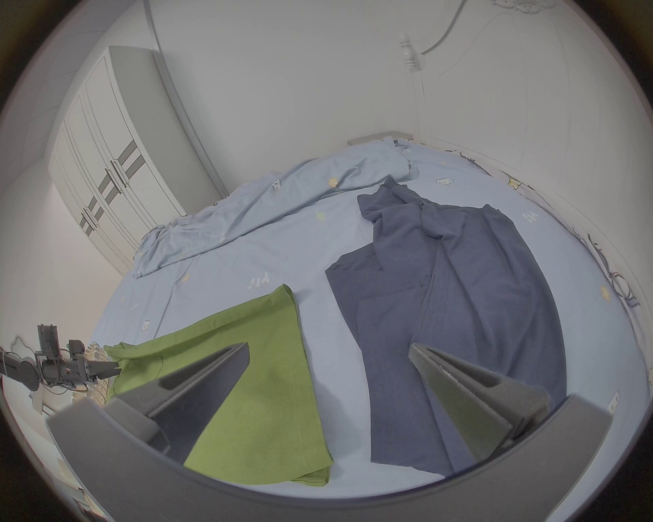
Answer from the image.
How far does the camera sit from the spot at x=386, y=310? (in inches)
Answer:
around 8.5 inches
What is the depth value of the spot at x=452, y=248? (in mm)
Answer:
around 243 millimetres
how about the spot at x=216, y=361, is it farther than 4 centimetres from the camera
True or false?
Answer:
true
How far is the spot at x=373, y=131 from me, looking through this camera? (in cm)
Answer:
around 116.7 centimetres
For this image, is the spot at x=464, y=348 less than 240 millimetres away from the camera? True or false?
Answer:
true
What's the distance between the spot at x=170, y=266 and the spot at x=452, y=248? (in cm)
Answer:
around 86.6 centimetres
